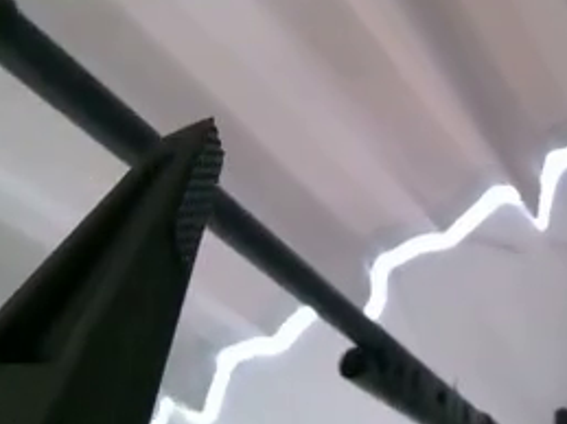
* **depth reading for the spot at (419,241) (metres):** 1.4
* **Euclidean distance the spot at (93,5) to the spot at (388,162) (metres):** 0.6
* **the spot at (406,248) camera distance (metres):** 1.5
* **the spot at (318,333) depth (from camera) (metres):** 1.5
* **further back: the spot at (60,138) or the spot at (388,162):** spot at (388,162)
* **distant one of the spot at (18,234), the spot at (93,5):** spot at (18,234)
